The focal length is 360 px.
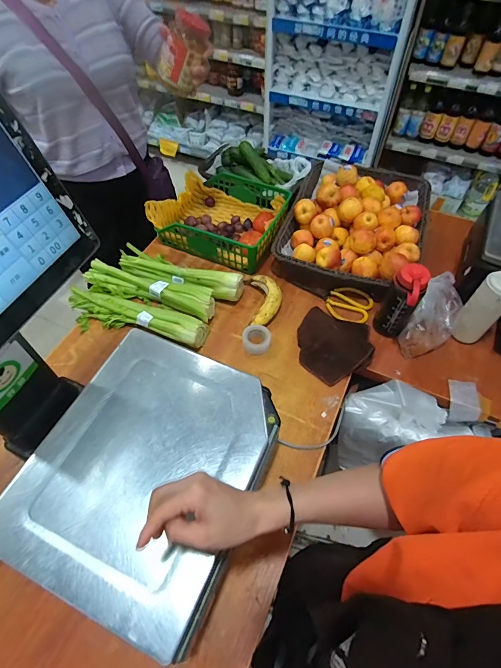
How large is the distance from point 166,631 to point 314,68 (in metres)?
2.262

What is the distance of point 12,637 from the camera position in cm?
50.2

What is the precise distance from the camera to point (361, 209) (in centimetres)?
89.6

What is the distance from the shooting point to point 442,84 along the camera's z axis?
5.677 ft

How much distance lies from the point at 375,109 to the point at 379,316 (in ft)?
4.977

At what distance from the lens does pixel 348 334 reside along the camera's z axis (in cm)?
75.4

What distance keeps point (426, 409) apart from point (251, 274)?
490mm

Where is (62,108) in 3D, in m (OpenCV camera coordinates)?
(-0.475, -0.570, 0.913)

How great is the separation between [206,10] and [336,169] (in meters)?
1.637

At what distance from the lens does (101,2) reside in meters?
0.888

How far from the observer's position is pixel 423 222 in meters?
0.912

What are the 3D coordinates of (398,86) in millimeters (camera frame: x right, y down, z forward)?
(710, -1187, 1732)

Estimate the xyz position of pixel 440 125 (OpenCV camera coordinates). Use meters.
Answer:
(0.987, -1.084, 1.872)

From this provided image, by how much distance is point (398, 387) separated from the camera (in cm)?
73.5

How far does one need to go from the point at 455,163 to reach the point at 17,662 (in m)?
2.468

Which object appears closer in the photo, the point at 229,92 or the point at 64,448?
the point at 64,448

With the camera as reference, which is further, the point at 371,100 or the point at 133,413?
the point at 371,100

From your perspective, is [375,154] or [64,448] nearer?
[64,448]

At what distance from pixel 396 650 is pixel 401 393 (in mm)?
573

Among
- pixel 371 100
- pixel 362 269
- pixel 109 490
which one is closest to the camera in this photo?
pixel 109 490

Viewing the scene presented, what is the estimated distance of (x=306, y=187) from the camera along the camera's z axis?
39.37 inches

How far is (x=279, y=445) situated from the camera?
25.90 inches

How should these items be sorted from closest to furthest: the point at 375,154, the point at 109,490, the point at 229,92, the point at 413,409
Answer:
the point at 109,490 < the point at 413,409 < the point at 375,154 < the point at 229,92
